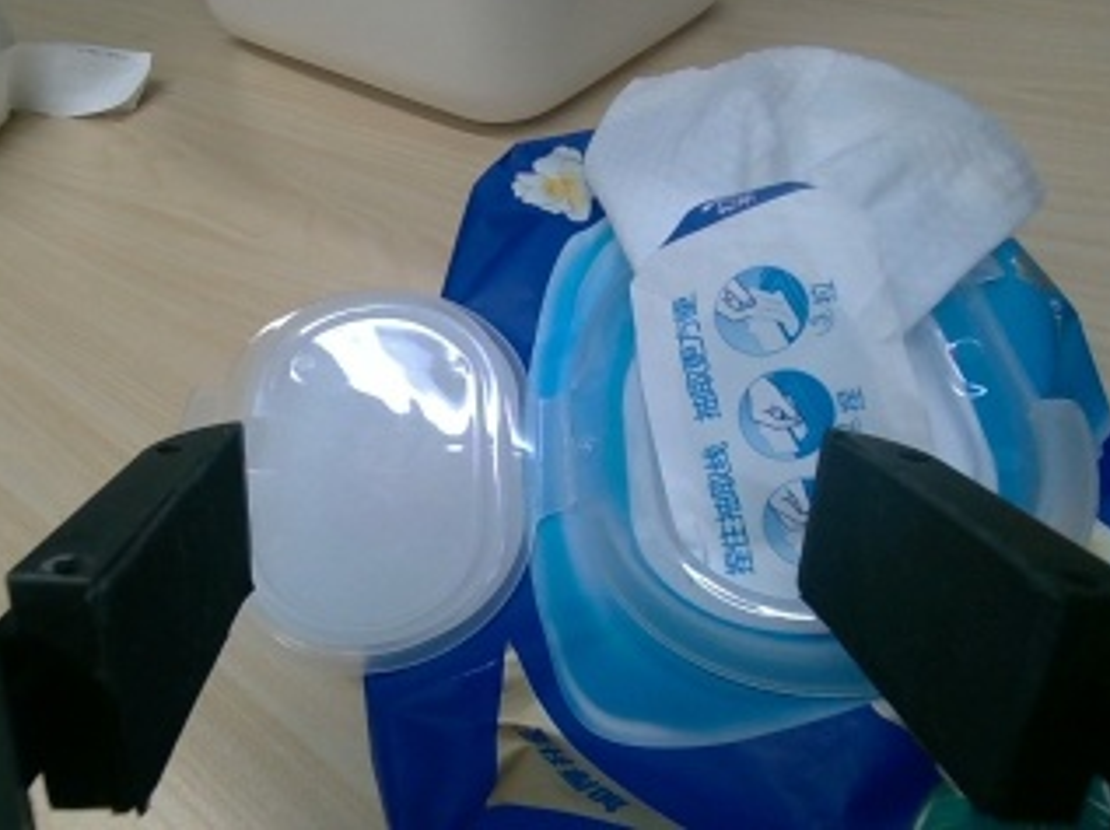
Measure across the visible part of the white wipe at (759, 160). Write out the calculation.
Real size ≈ 8.9 cm
Edge pixels: (603, 121), (1020, 226)
Size in the image = √((1020 − 603)² + (226 − 121)²) = 430 px
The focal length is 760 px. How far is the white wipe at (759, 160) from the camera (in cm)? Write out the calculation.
Depth = focal length × real size / size in the image = 760 × 8.9 / 430 = 15.7 cm
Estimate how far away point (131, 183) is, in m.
0.335
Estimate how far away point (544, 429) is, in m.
0.155
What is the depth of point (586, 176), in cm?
17.9
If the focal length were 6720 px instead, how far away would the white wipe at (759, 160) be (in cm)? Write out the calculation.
Depth = focal length × real size / size in the image = 6720 × 8.9 / 430 = 139.1 cm
